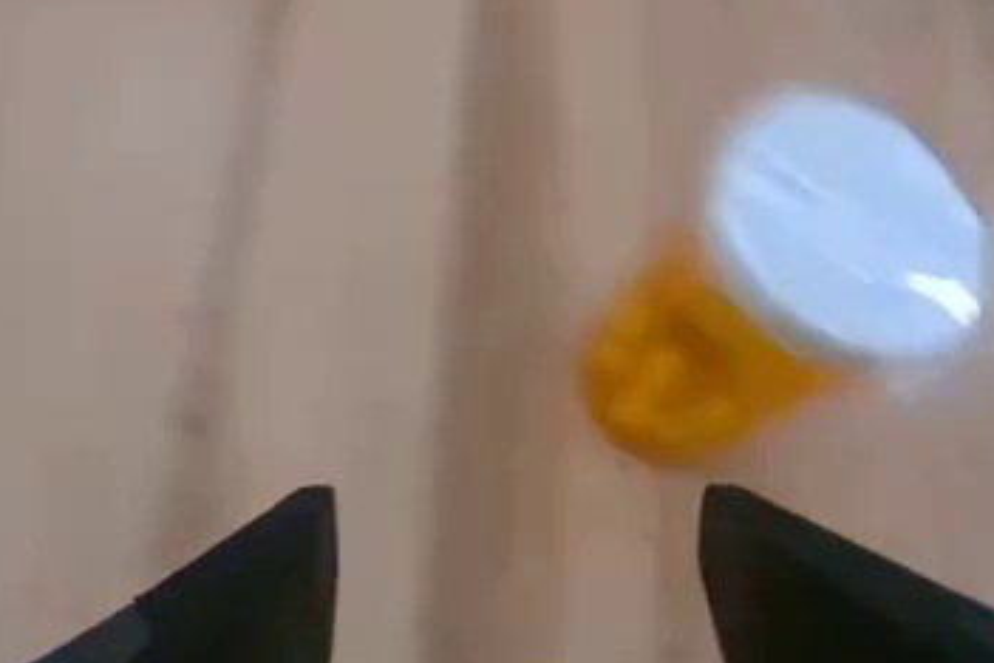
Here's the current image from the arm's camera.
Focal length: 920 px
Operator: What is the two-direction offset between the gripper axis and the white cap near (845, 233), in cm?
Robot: 5.1 cm right, 2.8 cm up
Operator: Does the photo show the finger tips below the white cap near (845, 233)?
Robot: yes
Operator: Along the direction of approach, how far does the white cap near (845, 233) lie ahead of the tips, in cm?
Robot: ~4.0 cm
